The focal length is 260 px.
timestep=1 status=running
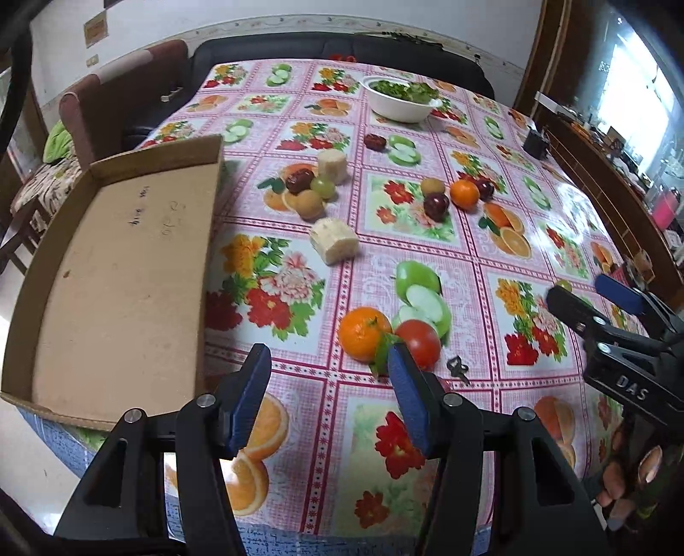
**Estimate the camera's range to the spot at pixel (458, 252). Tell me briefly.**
Around 9.1 in.

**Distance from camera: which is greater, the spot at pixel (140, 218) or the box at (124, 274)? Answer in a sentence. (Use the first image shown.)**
It would be the spot at pixel (140, 218).

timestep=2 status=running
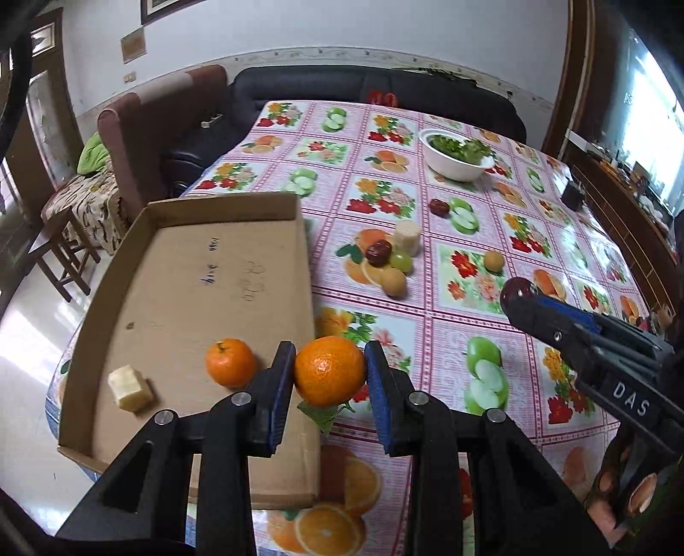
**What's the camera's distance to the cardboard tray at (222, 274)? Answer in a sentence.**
It's about 9.9 in away.

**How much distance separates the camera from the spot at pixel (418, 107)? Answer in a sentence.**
The camera is 46.2 in from the spot at pixel (418, 107).

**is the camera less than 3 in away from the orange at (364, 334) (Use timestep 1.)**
no

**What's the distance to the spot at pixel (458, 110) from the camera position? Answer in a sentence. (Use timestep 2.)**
It's about 45.1 in away.

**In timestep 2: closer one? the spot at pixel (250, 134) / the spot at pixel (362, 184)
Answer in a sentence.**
The closer one is the spot at pixel (362, 184).

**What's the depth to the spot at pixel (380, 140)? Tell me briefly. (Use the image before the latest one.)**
12.1 in, roughly.

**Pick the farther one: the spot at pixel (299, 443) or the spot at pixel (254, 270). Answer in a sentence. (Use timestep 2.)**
That's the spot at pixel (254, 270).

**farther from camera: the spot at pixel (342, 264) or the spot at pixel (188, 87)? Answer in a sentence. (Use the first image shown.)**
The spot at pixel (188, 87) is further away.

